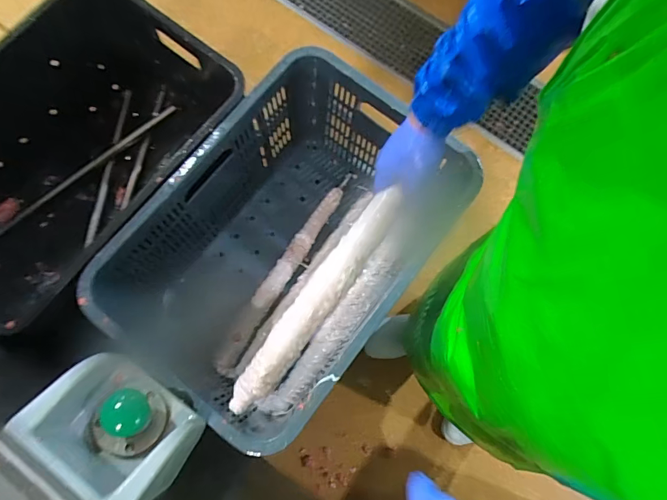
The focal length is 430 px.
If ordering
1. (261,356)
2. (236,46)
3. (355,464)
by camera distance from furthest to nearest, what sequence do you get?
(236,46) > (355,464) > (261,356)

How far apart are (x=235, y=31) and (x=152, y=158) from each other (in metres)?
0.842

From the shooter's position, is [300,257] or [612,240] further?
[300,257]

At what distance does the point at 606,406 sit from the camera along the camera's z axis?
27.0 centimetres

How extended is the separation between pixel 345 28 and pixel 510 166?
80.0 centimetres

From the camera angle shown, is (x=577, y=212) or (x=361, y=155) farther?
(x=361, y=155)

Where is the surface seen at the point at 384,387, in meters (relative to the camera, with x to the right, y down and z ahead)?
(0.210, 0.576, 1.763)

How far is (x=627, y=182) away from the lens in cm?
21.6

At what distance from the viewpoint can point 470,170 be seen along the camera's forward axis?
25.29 inches

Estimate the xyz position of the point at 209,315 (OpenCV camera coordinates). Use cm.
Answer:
(-24.2, 12.8, 81.0)

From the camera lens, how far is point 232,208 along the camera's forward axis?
2.717 feet

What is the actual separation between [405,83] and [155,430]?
4.598 feet

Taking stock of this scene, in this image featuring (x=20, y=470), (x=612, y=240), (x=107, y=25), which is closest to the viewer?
(x=612, y=240)

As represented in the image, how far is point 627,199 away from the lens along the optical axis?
0.219 m

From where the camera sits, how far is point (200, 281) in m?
0.800

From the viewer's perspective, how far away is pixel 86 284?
55.7 cm

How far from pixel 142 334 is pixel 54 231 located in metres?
0.316

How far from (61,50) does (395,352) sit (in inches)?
42.29

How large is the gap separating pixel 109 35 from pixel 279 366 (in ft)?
2.286

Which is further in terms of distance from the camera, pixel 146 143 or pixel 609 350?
pixel 146 143

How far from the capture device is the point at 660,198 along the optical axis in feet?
0.671

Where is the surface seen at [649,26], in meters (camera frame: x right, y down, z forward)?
(0.131, -0.093, 0.186)

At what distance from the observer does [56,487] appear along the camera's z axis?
1.249ft
